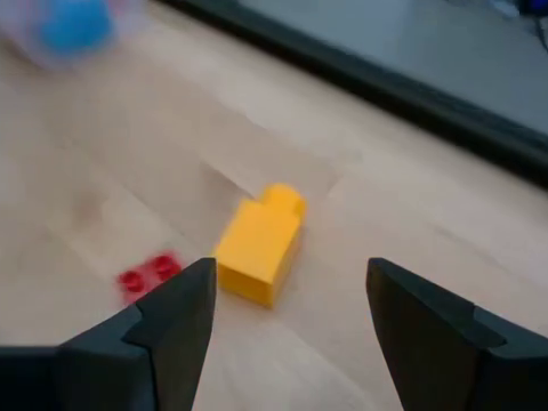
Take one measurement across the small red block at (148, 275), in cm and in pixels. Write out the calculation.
Physical size: about 3.1 cm
Opposite edges: (120, 290), (179, 261)
Size in pixels = sqrt((179 - 120)^2 + (290 - 261)^2) = 66 px
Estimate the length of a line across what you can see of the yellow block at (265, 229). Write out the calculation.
Physical size: about 6.1 cm
Opposite edges: (237, 294), (286, 185)
Size in pixels = sqrt((286 - 237)^2 + (294 - 185)^2) = 120 px
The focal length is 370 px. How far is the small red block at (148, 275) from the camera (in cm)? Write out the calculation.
Depth = focal length * physical size / size in pixels = 370 * 3.1 / 66 = 17.4 cm
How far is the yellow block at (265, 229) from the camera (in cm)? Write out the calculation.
Depth = focal length * physical size / size in pixels = 370 * 6.1 / 120 = 18.8 cm
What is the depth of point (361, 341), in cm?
17.5
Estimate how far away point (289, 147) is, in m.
0.247
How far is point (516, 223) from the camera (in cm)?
20.4
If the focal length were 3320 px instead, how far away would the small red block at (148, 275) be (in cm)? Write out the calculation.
Depth = focal length * physical size / size in pixels = 3320 * 3.1 / 66 = 155.9 cm
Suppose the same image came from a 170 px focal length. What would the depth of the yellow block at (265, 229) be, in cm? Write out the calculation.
Depth = focal length * physical size / size in pixels = 170 * 6.1 / 120 = 8.6 cm
